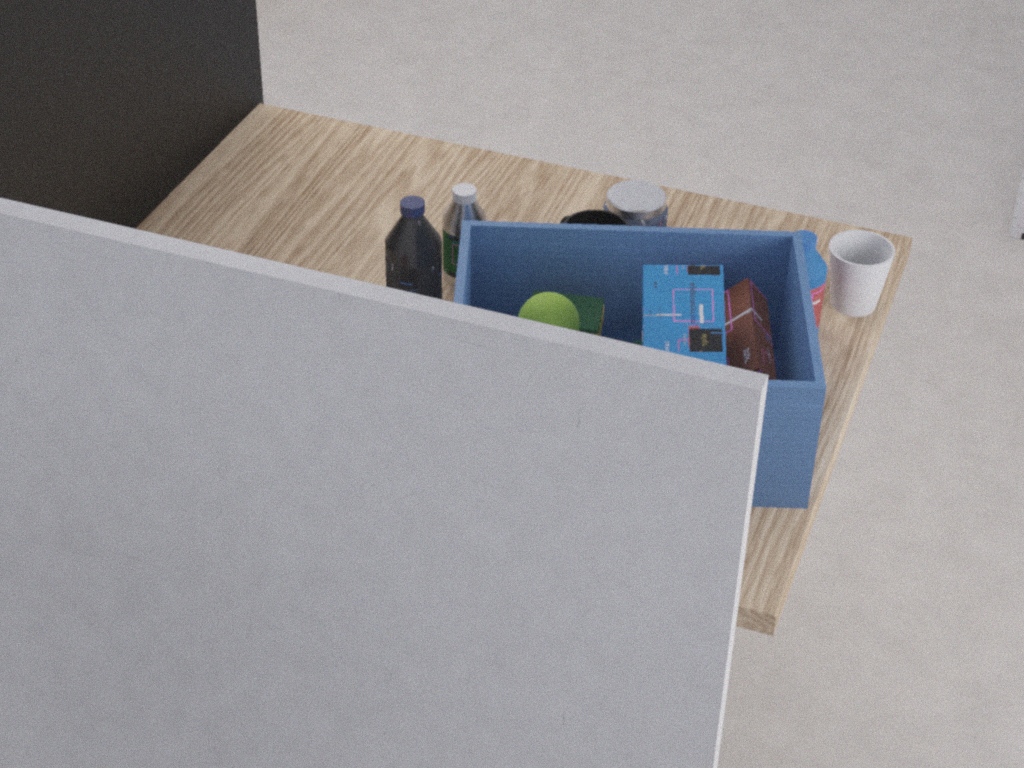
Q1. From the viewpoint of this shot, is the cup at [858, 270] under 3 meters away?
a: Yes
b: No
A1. a

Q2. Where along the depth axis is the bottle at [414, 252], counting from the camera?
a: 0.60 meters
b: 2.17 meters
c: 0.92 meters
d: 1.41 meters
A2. b

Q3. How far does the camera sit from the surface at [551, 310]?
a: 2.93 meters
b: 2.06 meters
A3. b

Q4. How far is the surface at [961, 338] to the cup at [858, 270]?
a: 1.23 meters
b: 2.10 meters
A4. a

